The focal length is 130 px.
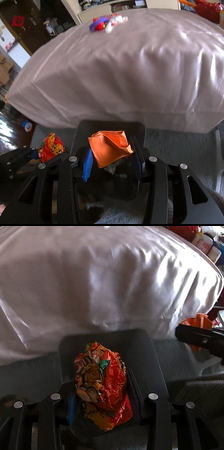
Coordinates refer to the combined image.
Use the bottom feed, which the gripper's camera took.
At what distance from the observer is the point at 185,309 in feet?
1.066

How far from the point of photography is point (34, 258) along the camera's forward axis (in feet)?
0.405

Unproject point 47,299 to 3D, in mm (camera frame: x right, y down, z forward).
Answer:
(-109, -66, 192)

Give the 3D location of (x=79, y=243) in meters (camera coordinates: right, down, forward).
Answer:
(-0.043, -0.131, 0.136)

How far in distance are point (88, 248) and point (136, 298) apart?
0.474ft

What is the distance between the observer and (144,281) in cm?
21.5

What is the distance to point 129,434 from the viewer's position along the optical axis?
1.160ft

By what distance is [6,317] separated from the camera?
0.569 feet

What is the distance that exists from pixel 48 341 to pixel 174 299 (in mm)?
321

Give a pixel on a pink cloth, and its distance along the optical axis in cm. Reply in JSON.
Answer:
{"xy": [84, 279], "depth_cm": 18.2}

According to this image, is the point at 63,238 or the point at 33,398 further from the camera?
the point at 33,398

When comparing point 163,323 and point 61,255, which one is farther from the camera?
point 163,323

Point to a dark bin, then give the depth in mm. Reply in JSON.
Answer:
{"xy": [105, 339], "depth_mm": 249}

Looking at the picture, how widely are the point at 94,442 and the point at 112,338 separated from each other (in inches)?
13.91

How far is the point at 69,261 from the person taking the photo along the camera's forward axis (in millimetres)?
148

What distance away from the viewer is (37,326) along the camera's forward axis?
235 millimetres

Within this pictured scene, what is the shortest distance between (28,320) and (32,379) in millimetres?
259

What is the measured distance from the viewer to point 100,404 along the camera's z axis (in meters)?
0.082

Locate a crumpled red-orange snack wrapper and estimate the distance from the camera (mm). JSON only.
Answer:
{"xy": [102, 383], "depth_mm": 85}

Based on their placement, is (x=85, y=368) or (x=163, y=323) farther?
(x=163, y=323)
